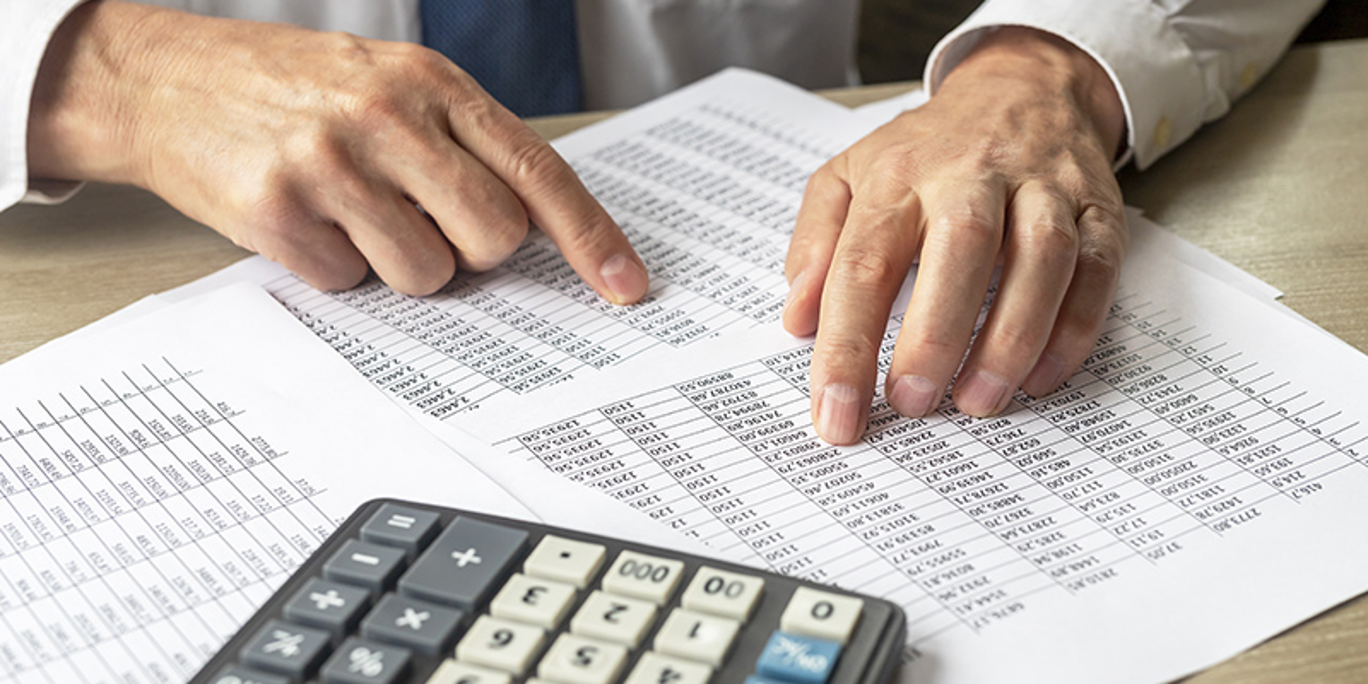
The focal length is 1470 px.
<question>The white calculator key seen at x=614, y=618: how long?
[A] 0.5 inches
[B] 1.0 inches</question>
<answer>[A]</answer>
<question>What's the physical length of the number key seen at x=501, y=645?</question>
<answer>0.6 inches</answer>
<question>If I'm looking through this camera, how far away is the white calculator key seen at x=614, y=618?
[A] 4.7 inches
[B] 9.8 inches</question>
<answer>[B]</answer>
